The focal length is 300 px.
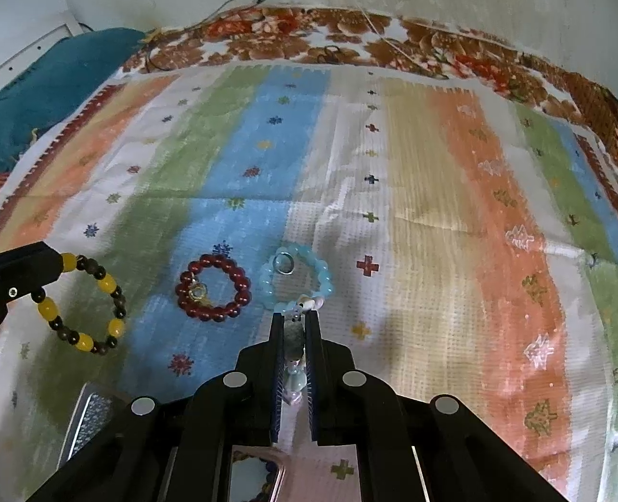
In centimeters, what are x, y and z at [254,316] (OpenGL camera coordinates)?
(-4.6, -5.5, -24.2)

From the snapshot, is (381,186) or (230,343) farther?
(381,186)

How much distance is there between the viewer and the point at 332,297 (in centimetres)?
24.7

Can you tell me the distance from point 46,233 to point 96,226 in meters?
0.10

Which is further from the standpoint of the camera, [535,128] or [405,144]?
[535,128]

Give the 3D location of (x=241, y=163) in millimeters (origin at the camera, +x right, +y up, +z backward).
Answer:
(-83, 110, -353)

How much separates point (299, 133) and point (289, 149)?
0.04 metres

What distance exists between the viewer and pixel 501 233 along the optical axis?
0.29 m

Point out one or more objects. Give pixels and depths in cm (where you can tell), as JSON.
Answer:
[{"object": "pale grey-white bead bracelet", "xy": [293, 347]}, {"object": "light blue bead bracelet", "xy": [298, 277]}, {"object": "striped cloth", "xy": [444, 169], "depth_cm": 34.2}, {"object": "floral blanket", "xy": [348, 34], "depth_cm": 60.1}, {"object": "dark red bead bracelet", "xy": [213, 287]}, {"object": "teal pillow", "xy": [45, 87]}]

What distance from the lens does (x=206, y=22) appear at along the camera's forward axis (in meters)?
0.67

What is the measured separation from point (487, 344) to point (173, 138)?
477 millimetres

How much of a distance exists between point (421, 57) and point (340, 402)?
28.55 inches

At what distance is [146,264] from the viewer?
0.895ft

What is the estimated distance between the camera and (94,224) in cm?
30.2

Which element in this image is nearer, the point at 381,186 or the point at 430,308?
the point at 430,308

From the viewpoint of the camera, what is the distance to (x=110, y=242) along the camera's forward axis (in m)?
0.29

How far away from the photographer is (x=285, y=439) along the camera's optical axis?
18.4cm

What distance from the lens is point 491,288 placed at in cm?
24.8
